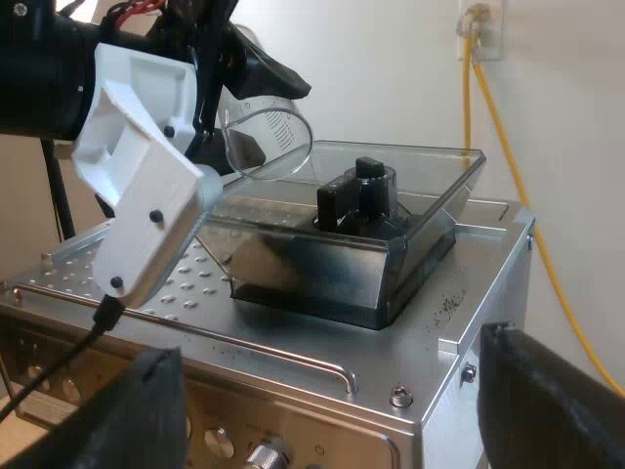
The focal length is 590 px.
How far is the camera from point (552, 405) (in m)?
0.09

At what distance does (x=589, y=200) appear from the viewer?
3.400 feet

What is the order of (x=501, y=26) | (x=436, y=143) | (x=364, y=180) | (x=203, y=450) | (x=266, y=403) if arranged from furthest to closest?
1. (x=436, y=143)
2. (x=501, y=26)
3. (x=364, y=180)
4. (x=203, y=450)
5. (x=266, y=403)

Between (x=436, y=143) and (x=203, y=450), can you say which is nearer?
(x=203, y=450)

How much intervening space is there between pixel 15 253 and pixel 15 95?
1.94 metres

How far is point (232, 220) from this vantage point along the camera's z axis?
0.32 meters

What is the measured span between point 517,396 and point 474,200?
1.311 feet

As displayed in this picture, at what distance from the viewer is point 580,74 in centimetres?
98.2

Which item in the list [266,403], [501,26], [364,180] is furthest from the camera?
[501,26]

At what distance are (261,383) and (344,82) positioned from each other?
98.3cm

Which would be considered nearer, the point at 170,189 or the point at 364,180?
the point at 170,189

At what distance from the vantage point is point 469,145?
1101 millimetres

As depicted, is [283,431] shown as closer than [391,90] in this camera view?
Yes

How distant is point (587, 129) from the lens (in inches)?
39.42

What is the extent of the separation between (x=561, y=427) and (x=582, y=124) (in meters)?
1.03

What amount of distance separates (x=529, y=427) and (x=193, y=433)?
10.37 inches

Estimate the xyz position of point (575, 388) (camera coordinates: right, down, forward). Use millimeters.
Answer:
(36, 20, 86)

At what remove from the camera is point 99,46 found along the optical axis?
0.27 metres

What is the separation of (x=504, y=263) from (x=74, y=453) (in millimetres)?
327

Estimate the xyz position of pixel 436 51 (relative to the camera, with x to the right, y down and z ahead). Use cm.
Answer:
(20.6, -35.0, 107.9)

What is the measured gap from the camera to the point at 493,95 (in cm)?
105.7

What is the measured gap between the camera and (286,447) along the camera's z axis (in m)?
0.29

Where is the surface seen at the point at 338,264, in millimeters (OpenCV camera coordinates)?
(9, 9, 302)
